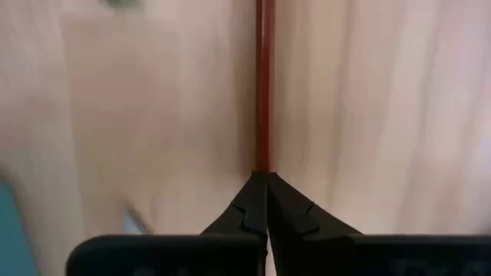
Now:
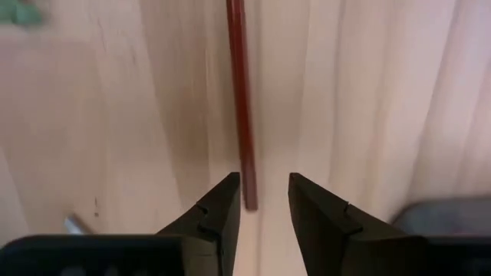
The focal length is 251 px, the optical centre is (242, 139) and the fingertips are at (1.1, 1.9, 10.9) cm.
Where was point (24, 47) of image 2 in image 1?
[112, 27]
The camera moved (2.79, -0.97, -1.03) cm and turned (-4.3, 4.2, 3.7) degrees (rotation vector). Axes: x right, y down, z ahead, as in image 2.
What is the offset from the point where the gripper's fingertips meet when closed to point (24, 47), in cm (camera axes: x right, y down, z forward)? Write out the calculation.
Match in image 1: (112, 27)
Lens distortion: small
Corrected for the turn = (112, 27) rotated by (4.3, -4.2, -3.7) degrees = (74, 8)
Shift in x = 74 - 24 = 50 px
Pixels from centre = 74 - 242 = -168 px
Depth = (focal length × move right - pixels from centre × move ahead) / shift = (251 × 2.79 - (-168) × (-1.03)) / 50 = (700.29 - 173.04) / 50 = 527.25 / 50 = 10.5 cm
Right of the camera ≈ -9.3 cm
Down from the camera ≈ -3.9 cm
From the fingertips = (right, down, depth) - fingertips = (-9.3, -3.9, 10.5) - (1.1, 1.9, 10.9) = (-10.4, -5.8, -0.4) cm
Between the fingers? no
